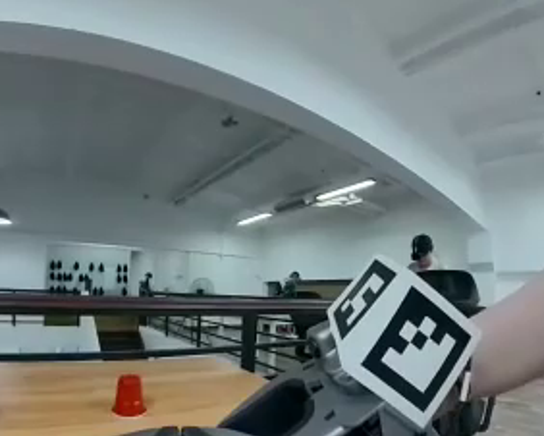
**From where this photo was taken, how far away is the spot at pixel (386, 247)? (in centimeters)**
approximately 544.2cm

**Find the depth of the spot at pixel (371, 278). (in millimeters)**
approximately 196mm

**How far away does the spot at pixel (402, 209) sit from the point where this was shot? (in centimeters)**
approximately 550.7cm

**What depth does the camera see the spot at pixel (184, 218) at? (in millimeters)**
approximately 5818mm

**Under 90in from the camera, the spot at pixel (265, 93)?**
yes

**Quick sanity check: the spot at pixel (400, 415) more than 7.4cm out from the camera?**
yes

